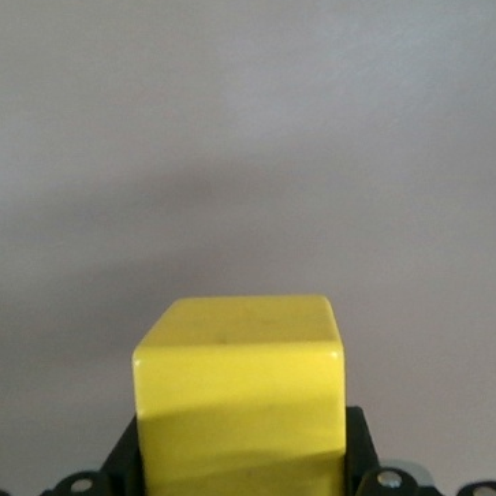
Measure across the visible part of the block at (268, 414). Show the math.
Actual size ≈ 4.9 cm
Edges: (137, 418), (343, 413)
Size in the image = √((343 − 137)² + (418 − 413)²) = 206 px
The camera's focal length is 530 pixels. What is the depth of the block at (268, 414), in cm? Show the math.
Depth = focal length × actual size ÷ size in the image = 530 × 4.9 ÷ 206 = 12.6 cm
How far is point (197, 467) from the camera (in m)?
0.126
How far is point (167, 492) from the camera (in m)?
0.127
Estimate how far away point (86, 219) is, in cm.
40.6
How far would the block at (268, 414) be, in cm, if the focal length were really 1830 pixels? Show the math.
Depth = focal length × actual size ÷ size in the image = 1830 × 4.9 ÷ 206 = 43.5 cm
